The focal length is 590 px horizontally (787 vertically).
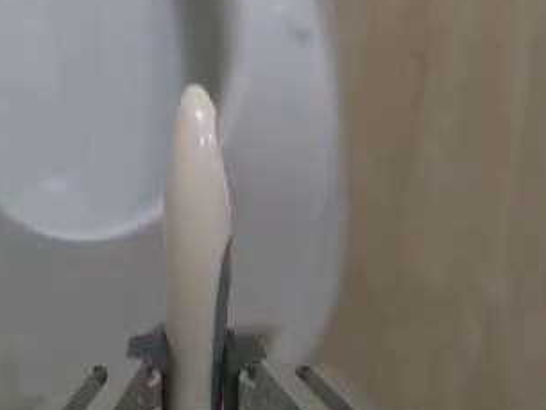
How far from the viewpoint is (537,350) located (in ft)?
2.21

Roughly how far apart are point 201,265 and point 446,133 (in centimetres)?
61.8

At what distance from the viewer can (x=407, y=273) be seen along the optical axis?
2.468ft

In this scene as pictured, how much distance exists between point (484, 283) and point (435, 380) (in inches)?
3.93

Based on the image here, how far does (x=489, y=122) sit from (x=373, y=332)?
23.1 cm

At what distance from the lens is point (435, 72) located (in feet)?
2.49

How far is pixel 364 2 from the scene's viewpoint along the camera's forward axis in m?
0.82

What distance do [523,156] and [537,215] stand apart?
0.168 ft

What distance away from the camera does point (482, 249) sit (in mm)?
714

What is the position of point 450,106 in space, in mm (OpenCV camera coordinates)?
(206, -90, 746)

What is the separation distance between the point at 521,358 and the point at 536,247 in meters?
0.09

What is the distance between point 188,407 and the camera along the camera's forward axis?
17.0 cm

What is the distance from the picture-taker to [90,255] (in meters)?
0.27

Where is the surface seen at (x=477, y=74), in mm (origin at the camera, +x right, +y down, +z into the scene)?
(233, -116, 733)

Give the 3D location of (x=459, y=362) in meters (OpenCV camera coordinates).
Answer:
(0.204, 0.132, 0.713)

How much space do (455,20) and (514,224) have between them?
0.20 m

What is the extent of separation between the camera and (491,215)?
0.71 meters

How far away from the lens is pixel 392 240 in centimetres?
76.6
